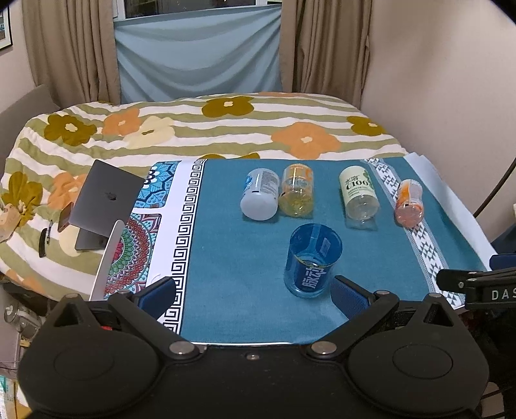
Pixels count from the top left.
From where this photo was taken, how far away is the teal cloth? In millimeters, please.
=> 362 millimetres or so.
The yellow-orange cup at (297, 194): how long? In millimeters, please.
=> Around 96 millimetres, longest side.
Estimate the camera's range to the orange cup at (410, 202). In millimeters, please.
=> The orange cup at (410, 202) sits about 367 millimetres away.
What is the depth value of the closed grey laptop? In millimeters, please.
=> Somewhere near 621 millimetres.
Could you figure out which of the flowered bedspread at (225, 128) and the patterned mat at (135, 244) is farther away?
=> The flowered bedspread, it's more distant.
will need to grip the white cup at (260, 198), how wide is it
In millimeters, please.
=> Probably around 56 millimetres.
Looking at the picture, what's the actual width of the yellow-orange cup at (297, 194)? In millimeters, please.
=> 53 millimetres wide.
